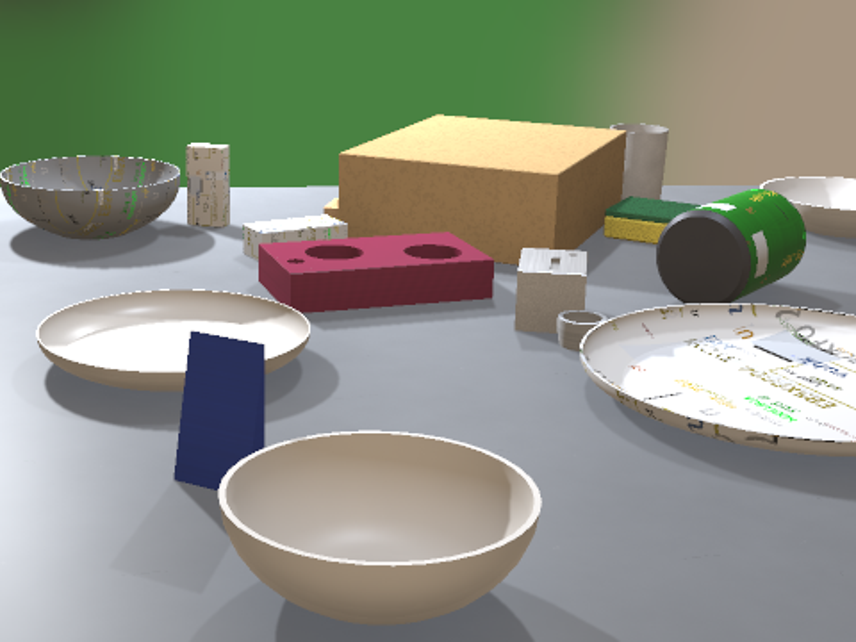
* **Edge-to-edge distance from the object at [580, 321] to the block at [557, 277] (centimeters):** 0.6
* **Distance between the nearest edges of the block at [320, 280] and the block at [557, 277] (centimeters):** 2.3
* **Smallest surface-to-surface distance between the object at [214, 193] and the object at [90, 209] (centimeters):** 0.7
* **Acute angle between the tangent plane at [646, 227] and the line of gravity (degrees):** 1
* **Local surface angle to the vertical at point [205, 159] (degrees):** 0
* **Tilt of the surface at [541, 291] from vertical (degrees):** 0
